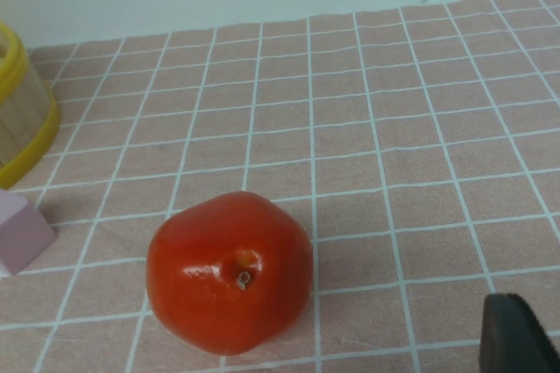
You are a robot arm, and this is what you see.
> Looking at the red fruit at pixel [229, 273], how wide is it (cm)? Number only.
7.7
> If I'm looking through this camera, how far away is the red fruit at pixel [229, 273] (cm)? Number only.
20.9
